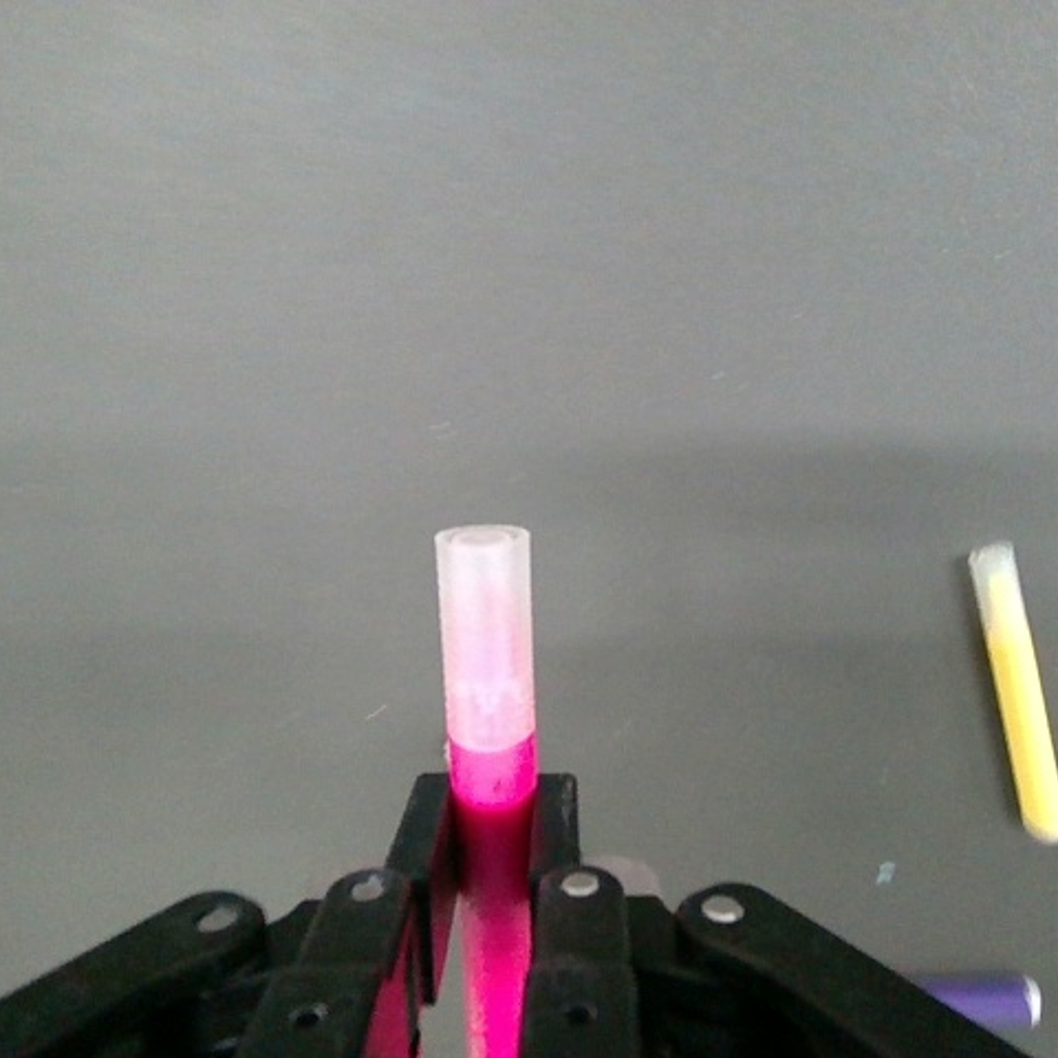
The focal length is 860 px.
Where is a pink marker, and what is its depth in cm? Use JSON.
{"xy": [483, 560], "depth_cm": 14.1}
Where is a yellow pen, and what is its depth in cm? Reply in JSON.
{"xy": [992, 563], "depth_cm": 31.9}
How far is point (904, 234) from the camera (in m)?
0.287
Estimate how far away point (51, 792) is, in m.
0.367
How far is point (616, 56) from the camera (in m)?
0.271
